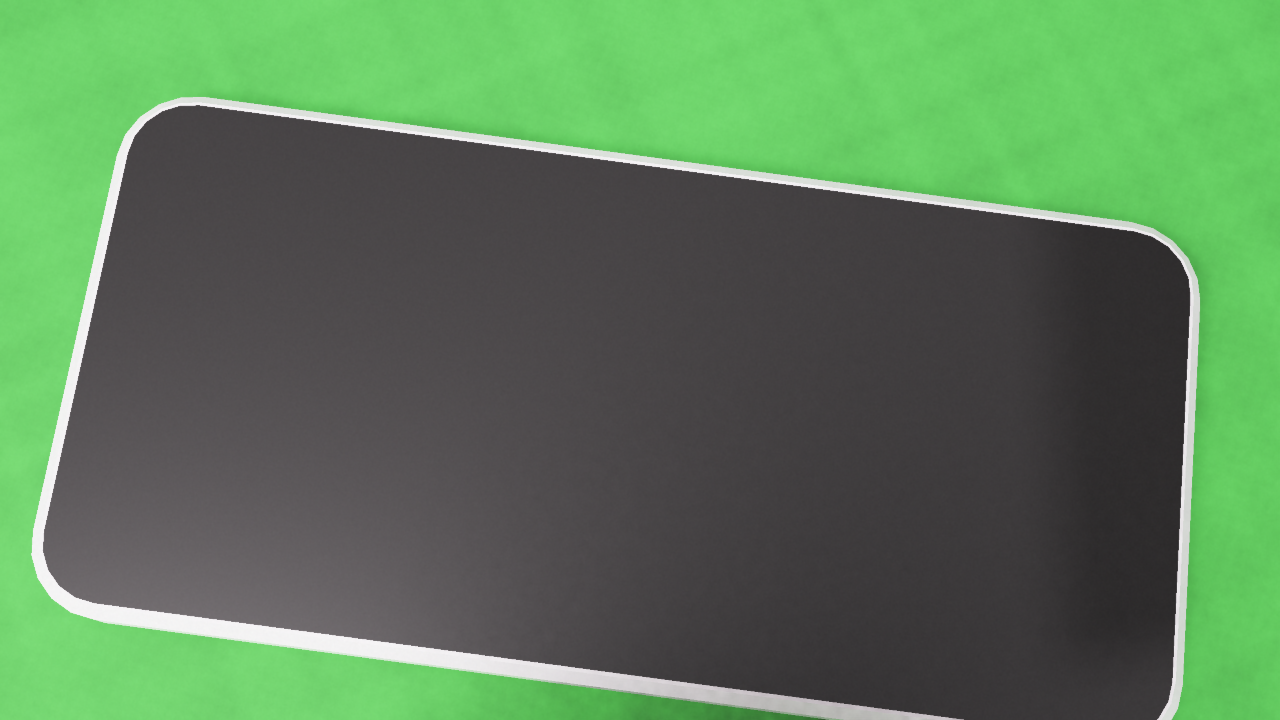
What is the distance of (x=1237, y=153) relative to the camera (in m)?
0.25

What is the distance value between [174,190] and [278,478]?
0.04 meters

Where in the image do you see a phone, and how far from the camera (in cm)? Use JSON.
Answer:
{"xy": [627, 423], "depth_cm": 22.5}

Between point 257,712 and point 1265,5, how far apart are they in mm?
184

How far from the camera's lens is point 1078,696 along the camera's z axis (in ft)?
0.71

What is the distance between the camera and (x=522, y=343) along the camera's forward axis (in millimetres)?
227

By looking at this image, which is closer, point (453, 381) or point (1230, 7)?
point (453, 381)

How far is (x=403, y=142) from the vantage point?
234 millimetres

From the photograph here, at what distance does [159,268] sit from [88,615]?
0.05 metres

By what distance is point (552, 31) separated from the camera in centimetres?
24.8

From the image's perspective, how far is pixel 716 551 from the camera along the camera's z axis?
221 mm

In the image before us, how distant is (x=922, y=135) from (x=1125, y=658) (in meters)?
0.08

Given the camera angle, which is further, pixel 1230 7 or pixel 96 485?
pixel 1230 7

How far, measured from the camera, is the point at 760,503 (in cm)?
22.3

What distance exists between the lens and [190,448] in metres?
0.22

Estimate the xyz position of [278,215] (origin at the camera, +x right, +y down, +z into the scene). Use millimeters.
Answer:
(-51, -20, 230)

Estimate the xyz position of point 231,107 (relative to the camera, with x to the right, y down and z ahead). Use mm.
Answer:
(-59, -36, 234)
